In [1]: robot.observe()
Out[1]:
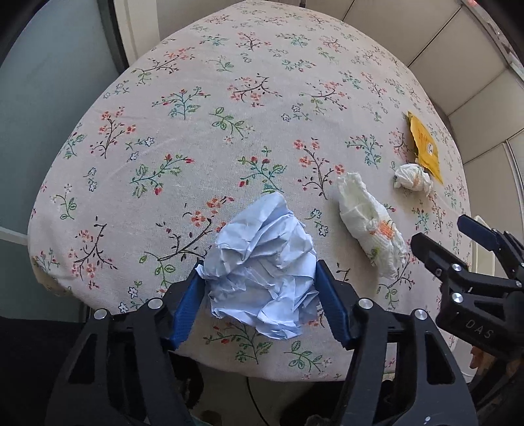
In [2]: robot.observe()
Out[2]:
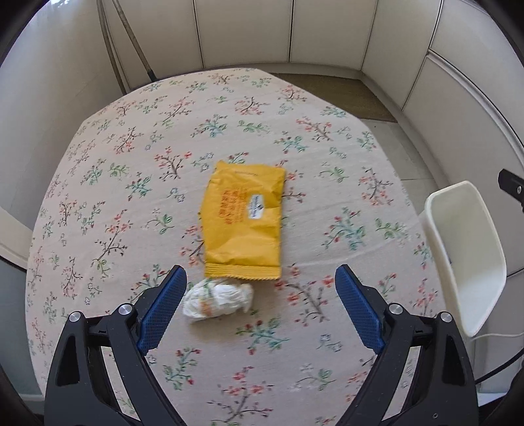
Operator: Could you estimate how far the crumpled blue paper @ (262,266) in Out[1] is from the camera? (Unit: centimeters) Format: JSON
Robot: {"answer_cm": 10.1}
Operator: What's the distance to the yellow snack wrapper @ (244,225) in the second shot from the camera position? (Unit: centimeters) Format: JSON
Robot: {"answer_cm": 17.7}
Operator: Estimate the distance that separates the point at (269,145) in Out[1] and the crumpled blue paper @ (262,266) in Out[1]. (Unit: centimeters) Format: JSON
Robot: {"answer_cm": 11.0}
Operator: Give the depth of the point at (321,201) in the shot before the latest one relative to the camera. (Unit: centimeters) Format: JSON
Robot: {"answer_cm": 16.6}
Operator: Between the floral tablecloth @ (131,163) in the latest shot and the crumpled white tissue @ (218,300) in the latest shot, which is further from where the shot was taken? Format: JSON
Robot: {"answer": "floral tablecloth"}
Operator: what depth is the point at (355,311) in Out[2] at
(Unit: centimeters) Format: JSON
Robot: {"answer_cm": 8.0}
